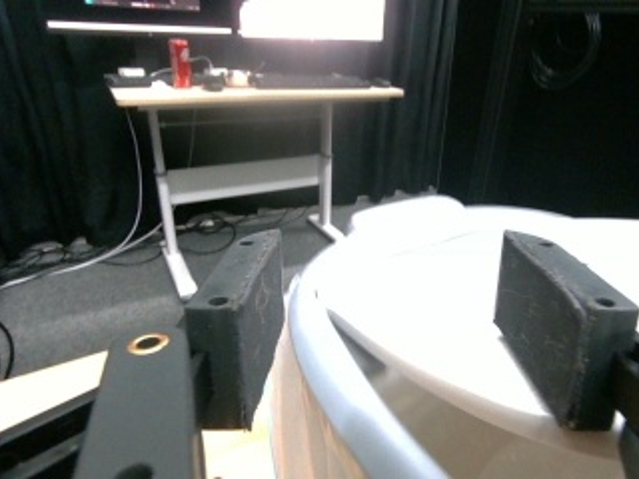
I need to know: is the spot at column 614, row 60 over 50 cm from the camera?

Yep

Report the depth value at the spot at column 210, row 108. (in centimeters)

181.6 cm

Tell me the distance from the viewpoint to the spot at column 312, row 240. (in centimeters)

206.9 cm

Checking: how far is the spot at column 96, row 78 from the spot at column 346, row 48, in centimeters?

107.6 cm

